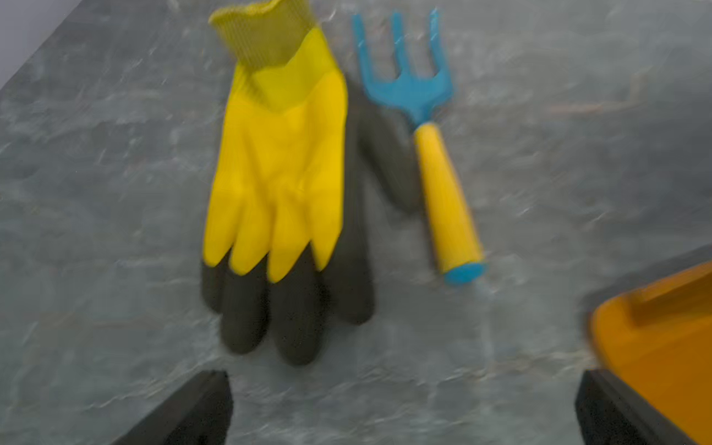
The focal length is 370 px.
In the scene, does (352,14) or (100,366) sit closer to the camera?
(100,366)

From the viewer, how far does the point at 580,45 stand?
1.013 ft

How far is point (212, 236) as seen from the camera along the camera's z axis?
214mm

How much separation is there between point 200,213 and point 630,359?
260mm

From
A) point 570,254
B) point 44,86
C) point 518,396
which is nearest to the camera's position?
point 518,396

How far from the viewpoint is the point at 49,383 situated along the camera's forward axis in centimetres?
20.7

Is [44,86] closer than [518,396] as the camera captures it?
No

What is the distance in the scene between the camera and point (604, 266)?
22.1 cm

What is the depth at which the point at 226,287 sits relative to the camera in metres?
0.204

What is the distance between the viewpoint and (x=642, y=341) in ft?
0.644

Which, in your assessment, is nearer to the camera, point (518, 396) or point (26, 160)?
point (518, 396)

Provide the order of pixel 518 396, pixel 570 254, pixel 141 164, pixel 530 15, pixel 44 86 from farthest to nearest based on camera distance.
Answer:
pixel 530 15 > pixel 44 86 > pixel 141 164 > pixel 570 254 > pixel 518 396

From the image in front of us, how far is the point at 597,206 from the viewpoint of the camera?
0.239 m

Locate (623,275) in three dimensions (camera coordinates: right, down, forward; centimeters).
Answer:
(16.7, 3.1, 21.9)

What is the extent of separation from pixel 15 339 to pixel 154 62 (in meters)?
0.193

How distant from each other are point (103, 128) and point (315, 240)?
0.597 feet

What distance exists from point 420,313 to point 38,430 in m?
0.187

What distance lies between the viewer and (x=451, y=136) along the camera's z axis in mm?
265

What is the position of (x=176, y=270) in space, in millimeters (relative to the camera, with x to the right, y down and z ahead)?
(-101, 24, 229)

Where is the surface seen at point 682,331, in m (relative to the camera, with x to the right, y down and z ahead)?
(0.185, 0.058, 0.197)

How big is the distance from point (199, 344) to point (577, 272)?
220mm

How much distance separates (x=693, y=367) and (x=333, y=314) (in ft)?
0.646

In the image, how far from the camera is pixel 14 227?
242 millimetres
